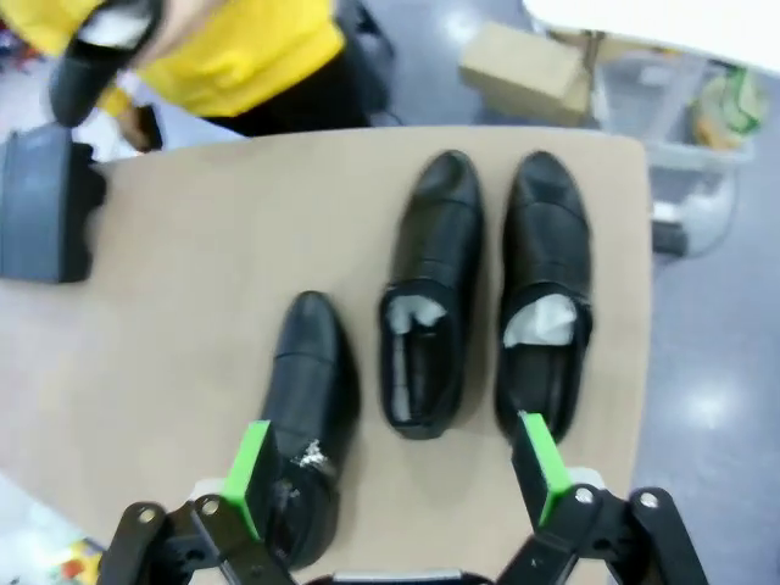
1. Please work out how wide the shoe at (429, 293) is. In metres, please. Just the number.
0.072
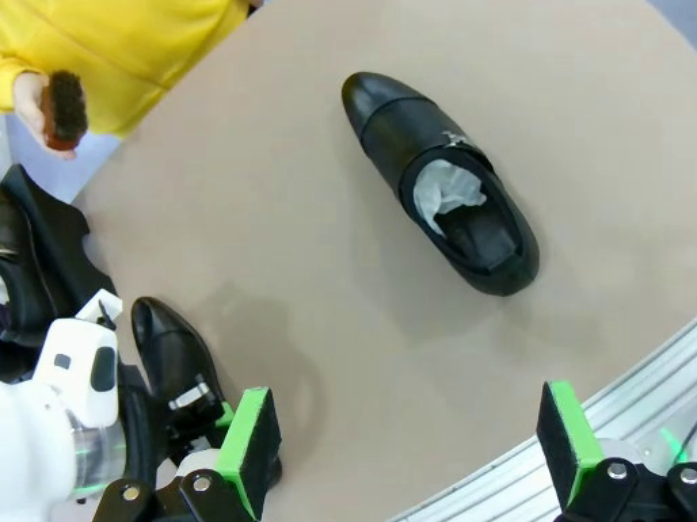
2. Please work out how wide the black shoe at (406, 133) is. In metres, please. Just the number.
0.079
